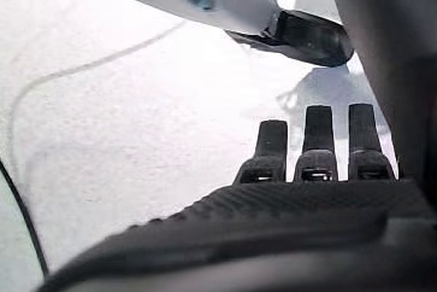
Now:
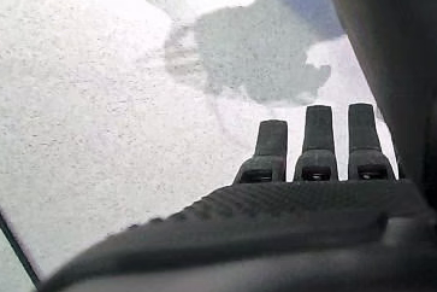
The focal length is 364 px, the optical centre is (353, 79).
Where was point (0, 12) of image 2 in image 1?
[73, 85]
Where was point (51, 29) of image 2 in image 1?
[110, 101]
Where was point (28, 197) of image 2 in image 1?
[70, 247]
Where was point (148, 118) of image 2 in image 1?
[180, 184]
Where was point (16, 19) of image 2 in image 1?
[84, 92]
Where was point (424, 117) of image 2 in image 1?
on the gripper
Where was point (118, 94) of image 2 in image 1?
[157, 161]
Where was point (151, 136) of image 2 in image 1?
[180, 201]
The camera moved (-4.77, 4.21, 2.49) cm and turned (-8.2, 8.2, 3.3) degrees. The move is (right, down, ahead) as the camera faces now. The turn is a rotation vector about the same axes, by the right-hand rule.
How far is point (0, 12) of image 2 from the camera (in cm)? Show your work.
In image 1: (73, 85)
Lens distortion: small
Without the rotation = (73, 85) rotated by (8.2, -8.2, -3.3) degrees = (-23, 50)
Disparity in y = 50 - 12 = 38 px
Pixels from centre = 50 - 79 = -29 px
Depth = (focal length · move down - pixels from centre · move ahead) / disparity = (364 · 4.21 - (-29) · 2.49) / 38 = (1532.44 - (-72.21)) / 38 = 1604.65 / 38 = 42.2 cm
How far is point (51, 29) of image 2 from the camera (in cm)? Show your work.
In image 1: (110, 101)
Lens distortion: small
Without the rotation = (110, 101) rotated by (8.2, -8.2, -3.3) degrees = (27, 65)
Disparity in y = 65 - 29 = 36 px
Pixels from centre = 65 - 79 = -14 px
Depth = (focal length · move down - pixels from centre · move ahead) / disparity = (364 · 4.21 - (-14) · 2.49) / 36 = (1532.44 - (-34.86)) / 36 = 1567.3 / 36 = 43.5 cm
